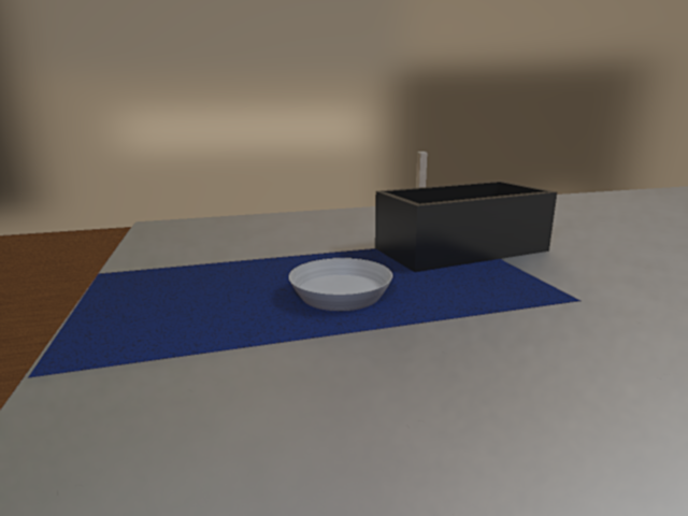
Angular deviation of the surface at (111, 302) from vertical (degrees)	90
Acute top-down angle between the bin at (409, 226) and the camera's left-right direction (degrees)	22
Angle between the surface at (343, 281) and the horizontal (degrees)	0
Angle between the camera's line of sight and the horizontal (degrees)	18
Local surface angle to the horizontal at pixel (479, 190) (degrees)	90
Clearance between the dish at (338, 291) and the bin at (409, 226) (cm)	5.8
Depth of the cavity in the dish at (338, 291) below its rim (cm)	1.8
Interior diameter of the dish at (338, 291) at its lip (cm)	10.9
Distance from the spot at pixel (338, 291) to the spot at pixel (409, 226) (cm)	13.6
